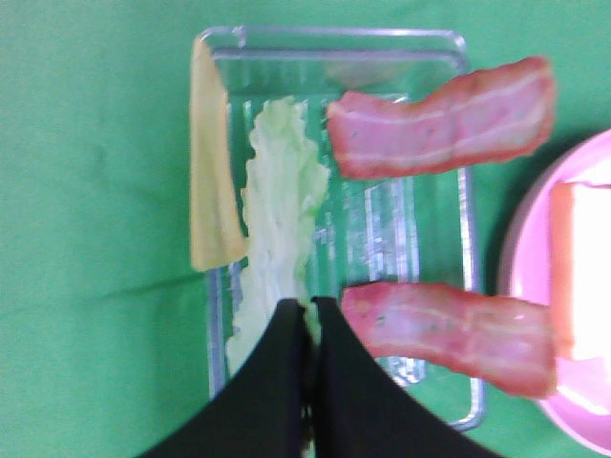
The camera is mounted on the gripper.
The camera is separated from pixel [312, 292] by 26.5 cm.
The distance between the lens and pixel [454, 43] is 24.4 cm.
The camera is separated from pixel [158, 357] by 24.4 cm.
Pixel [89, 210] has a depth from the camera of 23.6 cm.
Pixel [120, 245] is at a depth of 24.0 cm.
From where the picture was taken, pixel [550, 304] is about 30.2 cm away.
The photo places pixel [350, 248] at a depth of 27.2 cm.
